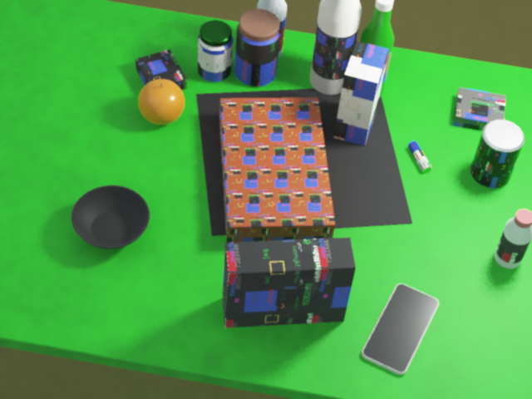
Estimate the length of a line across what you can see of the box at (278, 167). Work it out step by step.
Physical size ~ 18.2 cm
Edges: (223, 171), (327, 165)
Size in pixels = sqrt((327 - 223)**2 + (171 - 165)**2) = 104 px
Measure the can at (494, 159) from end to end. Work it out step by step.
Physical size ~ 12.3 cm
Edges: (486, 186), (508, 121)
Size in pixels = sqrt((508 - 486)**2 + (186 - 121)**2) = 69 px
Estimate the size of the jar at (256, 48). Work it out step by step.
Physical size ~ 14.7 cm
Edges: (253, 86), (260, 9)
Size in pixels = sqrt((260 - 253)**2 + (86 - 9)**2) = 77 px
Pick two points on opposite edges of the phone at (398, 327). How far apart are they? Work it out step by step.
Physical size ~ 7.6 cm
Edges: (379, 318), (421, 339)
Size in pixels = sqrt((421 - 379)**2 + (339 - 318)**2) = 47 px
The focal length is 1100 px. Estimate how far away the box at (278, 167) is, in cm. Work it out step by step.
Depth = focal length * physical size / size in pixels = 1100 * 18.2 / 104 = 192.5 cm
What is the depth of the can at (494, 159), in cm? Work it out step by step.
Depth = focal length * physical size / size in pixels = 1100 * 12.3 / 69 = 196.1 cm
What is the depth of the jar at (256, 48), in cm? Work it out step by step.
Depth = focal length * physical size / size in pixels = 1100 * 14.7 / 77 = 210.0 cm
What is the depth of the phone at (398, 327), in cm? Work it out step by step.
Depth = focal length * physical size / size in pixels = 1100 * 7.6 / 47 = 177.9 cm
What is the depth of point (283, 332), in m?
1.778
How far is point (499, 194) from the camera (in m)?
1.982
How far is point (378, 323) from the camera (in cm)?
179.0
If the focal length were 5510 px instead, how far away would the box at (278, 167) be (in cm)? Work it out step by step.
Depth = focal length * physical size / size in pixels = 5510 * 18.2 / 104 = 964.2 cm
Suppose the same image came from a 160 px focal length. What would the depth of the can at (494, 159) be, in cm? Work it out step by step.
Depth = focal length * physical size / size in pixels = 160 * 12.3 / 69 = 28.5 cm
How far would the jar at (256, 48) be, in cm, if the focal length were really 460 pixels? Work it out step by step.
Depth = focal length * physical size / size in pixels = 460 * 14.7 / 77 = 87.8 cm
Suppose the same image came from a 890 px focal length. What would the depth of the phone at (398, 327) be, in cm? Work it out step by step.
Depth = focal length * physical size / size in pixels = 890 * 7.6 / 47 = 143.9 cm
